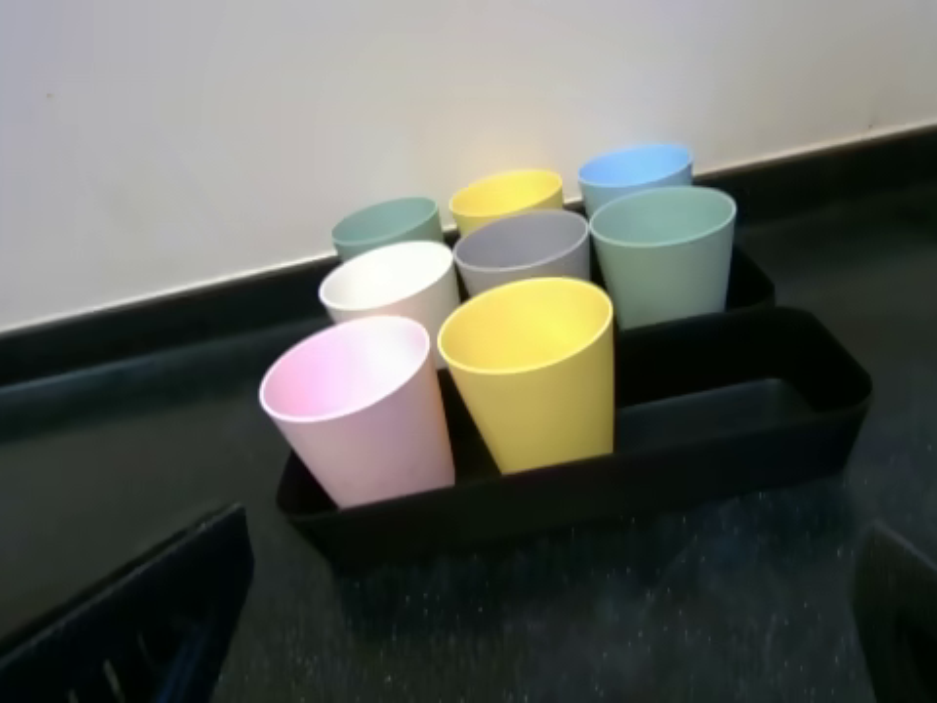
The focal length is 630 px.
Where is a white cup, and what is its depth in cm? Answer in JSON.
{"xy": [385, 282], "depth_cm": 36.5}
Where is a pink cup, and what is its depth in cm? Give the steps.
Position in the image: (350, 387)
Opposite edges: (336, 325), (371, 500)
Apparent span = sqrt((371 - 336)^2 + (500 - 325)^2) = 178 px
Real span: about 8.5 cm
Depth = focal length * real span / apparent span = 630 * 8.5 / 178 = 30.1 cm
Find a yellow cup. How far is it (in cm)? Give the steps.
Position in the image: (524, 340)
Opposite edges: (515, 281), (553, 463)
Apparent span = sqrt((553 - 515)^2 + (463 - 281)^2) = 186 px
Real span: about 8.7 cm
Depth = focal length * real span / apparent span = 630 * 8.7 / 186 = 29.5 cm
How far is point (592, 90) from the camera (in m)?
0.476
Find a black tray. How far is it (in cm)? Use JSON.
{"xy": [707, 393], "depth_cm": 34.1}
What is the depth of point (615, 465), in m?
0.260
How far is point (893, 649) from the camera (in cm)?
8.7
